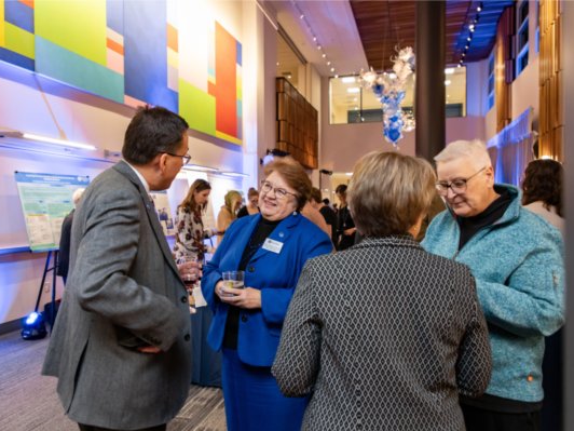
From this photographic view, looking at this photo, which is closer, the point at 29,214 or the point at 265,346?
the point at 265,346

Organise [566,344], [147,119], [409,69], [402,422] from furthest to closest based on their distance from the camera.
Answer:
[409,69], [147,119], [402,422], [566,344]

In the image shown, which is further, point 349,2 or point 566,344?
point 349,2

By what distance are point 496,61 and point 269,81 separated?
7.01 meters

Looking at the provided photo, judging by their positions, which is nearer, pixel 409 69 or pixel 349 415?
pixel 349 415

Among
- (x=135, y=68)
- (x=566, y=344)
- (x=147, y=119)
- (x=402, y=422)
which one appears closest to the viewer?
(x=566, y=344)

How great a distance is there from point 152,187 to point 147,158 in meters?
0.11

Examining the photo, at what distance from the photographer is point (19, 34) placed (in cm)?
479

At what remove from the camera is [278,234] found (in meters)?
1.92

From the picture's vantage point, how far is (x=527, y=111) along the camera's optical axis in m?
9.74

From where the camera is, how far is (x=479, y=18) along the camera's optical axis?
12921 mm

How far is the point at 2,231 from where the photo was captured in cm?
484

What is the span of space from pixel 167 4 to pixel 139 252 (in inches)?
294

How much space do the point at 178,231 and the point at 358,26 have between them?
1078 centimetres

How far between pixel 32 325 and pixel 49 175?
1706 mm

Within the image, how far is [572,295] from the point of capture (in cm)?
42

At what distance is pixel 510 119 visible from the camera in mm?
12107

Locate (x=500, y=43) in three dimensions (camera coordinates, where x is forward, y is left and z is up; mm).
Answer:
(13368, -6005, 4841)

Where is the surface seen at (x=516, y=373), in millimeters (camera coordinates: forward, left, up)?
(1357, -655, -451)

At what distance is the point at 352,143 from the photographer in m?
18.5

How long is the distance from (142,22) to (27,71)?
2.52m

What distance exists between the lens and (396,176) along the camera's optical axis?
113cm

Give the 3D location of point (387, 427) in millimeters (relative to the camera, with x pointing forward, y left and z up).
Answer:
(1049, -225, -472)
